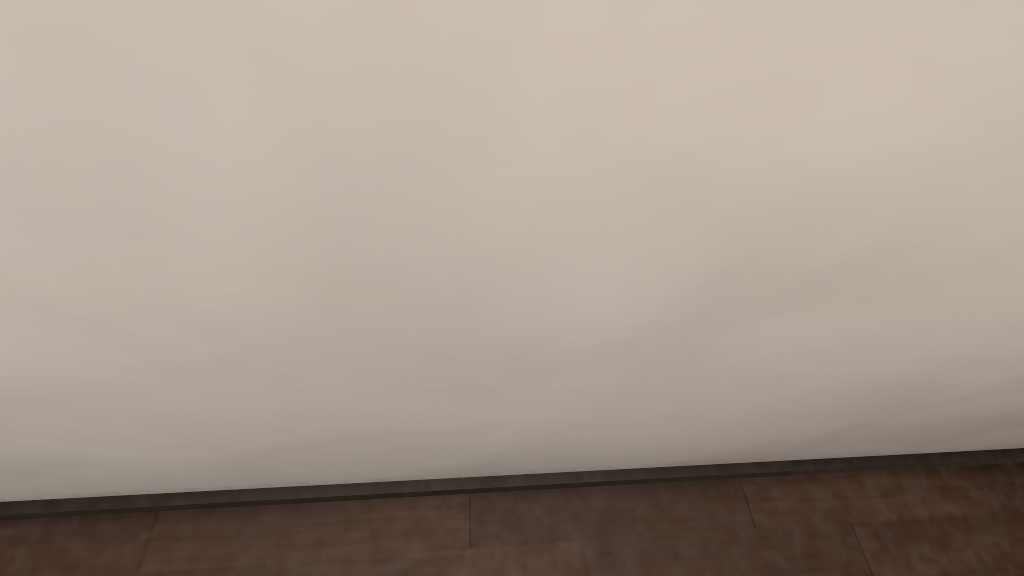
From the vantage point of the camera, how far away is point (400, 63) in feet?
0.501

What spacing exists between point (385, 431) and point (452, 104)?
0.520 m

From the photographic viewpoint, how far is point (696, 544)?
1.034 m

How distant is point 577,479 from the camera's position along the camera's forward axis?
3.288 feet

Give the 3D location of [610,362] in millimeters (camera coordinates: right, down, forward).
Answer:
(95, 72, 417)

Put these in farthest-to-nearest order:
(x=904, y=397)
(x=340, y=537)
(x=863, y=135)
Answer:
(x=340, y=537) → (x=904, y=397) → (x=863, y=135)

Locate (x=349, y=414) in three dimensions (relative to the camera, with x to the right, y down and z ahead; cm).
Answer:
(-19.3, 15.0, 51.1)

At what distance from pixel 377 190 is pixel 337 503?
3.399 feet

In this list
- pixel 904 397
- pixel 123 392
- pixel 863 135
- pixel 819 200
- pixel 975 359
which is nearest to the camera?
pixel 863 135

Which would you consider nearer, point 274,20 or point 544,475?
point 274,20

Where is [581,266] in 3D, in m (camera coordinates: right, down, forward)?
(0.044, -0.014, 0.271)

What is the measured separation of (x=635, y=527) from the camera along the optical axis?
1042mm

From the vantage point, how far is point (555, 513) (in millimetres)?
1042

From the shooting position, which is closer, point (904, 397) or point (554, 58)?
point (554, 58)

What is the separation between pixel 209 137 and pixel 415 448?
60.9 centimetres

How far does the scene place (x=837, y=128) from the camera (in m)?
0.190

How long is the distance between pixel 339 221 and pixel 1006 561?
5.687 feet

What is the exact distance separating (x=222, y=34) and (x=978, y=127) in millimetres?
310

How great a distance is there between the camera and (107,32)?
0.138m

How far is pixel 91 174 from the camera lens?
186 millimetres

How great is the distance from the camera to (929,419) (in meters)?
0.747

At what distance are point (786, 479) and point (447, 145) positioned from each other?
1335 millimetres

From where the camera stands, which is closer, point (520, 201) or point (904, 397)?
point (520, 201)
